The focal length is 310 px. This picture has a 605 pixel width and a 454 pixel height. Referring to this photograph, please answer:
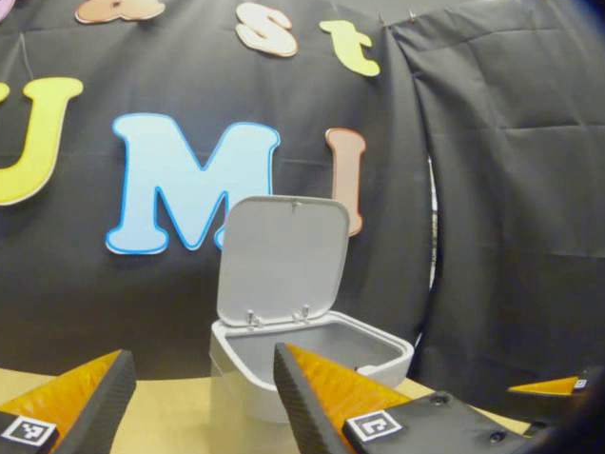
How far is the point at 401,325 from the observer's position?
3.405 feet

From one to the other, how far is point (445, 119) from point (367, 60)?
41.2cm

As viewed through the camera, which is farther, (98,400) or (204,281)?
(204,281)

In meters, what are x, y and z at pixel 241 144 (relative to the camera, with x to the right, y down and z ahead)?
(-0.132, -0.214, 0.659)

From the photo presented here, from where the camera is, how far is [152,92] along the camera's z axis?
0.550 m

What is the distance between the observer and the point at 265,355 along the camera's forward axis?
1.422 feet

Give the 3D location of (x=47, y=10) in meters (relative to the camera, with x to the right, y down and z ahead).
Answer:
(-0.571, -0.653, 0.372)

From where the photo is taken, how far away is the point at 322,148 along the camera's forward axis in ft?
2.667

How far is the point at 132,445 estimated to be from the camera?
337 mm

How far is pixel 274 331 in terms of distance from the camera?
435mm

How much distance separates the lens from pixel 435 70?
3.548 feet

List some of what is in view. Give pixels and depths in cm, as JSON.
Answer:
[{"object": "bin", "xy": [258, 428], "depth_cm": 26.6}]

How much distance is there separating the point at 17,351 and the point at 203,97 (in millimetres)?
802

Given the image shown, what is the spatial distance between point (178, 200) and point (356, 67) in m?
0.809

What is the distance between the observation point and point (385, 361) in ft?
1.191

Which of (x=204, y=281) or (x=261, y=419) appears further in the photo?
(x=204, y=281)

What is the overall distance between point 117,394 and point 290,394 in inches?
2.83

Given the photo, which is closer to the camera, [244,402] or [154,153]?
[244,402]
